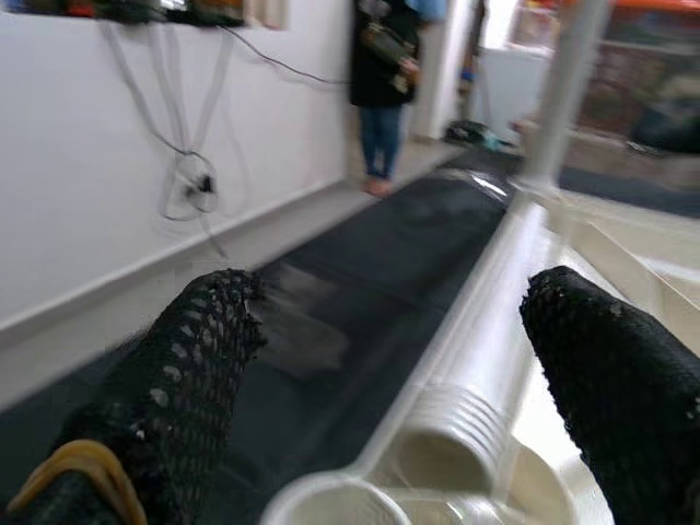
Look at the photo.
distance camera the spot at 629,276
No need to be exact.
Around 34cm.

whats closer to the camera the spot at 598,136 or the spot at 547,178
Should be the spot at 547,178.

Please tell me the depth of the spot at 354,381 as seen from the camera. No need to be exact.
Maybe 26cm.

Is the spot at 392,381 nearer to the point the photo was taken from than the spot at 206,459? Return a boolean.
False

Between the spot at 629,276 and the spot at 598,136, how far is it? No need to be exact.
About 76cm.

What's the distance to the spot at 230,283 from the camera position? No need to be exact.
Depth: 9cm.

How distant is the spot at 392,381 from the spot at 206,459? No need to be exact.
Straight line: 21cm.

